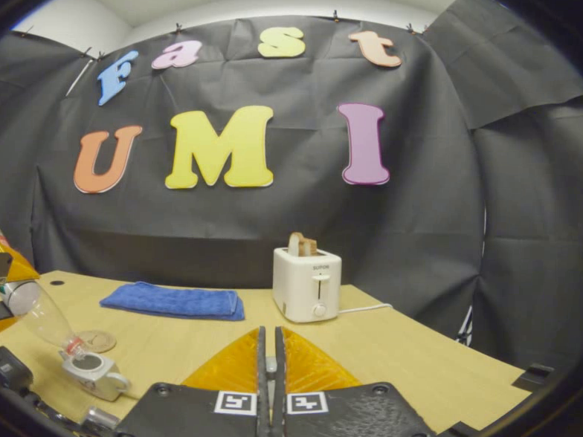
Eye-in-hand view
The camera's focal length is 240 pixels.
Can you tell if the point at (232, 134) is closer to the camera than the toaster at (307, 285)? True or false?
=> false
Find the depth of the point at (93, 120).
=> 69.4cm
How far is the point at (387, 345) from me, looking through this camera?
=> 34.6cm
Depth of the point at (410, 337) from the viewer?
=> 36.1cm
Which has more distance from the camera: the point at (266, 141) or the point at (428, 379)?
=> the point at (266, 141)
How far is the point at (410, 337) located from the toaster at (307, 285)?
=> 24.4cm
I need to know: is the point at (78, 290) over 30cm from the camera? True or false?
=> true
